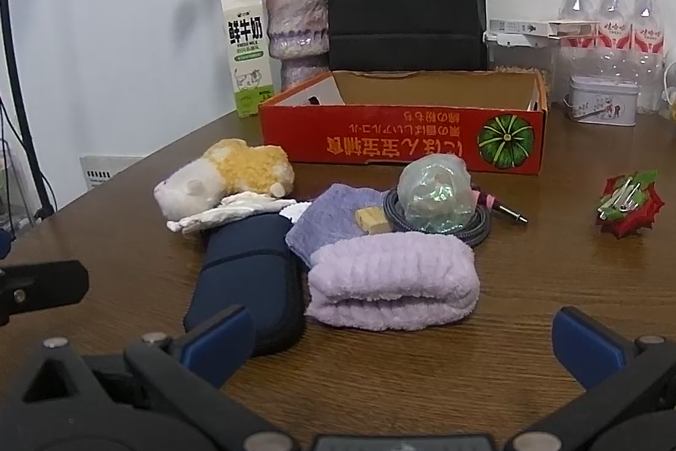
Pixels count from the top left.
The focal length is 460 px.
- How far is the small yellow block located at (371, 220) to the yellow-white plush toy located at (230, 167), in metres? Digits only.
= 0.153
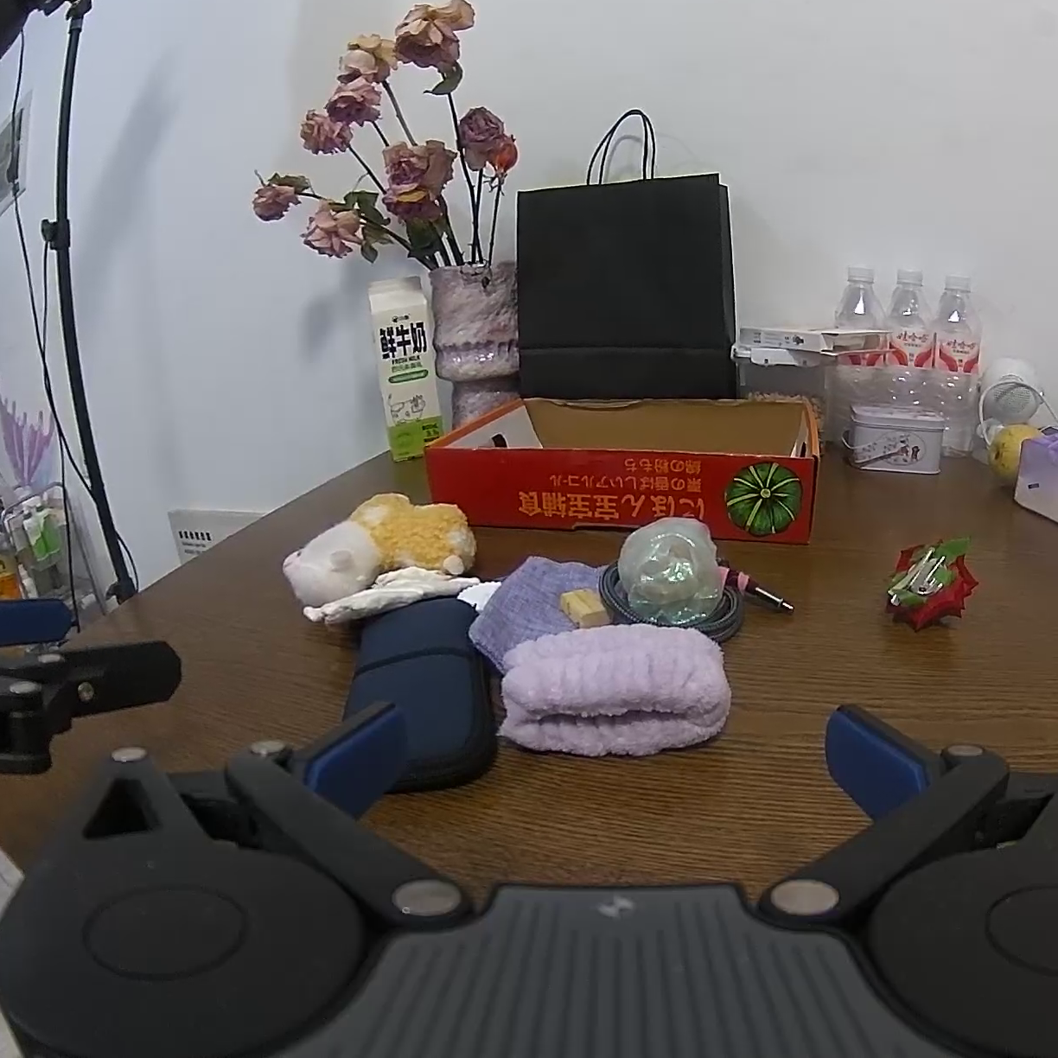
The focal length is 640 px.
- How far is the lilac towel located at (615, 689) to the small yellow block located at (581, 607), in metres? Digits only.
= 0.124
